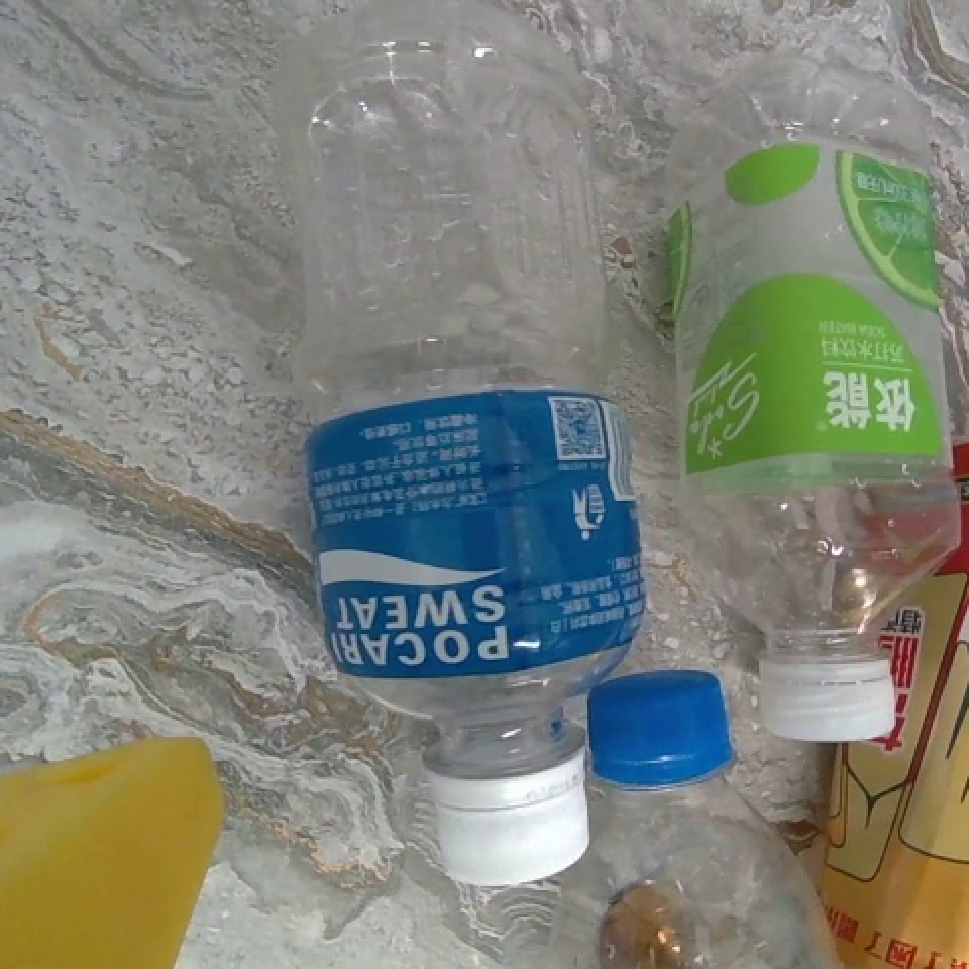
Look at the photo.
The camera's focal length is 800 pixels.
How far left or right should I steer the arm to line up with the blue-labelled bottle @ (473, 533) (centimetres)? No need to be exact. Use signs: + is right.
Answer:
-2
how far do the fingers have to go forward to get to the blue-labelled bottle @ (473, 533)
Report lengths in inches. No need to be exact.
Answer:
2
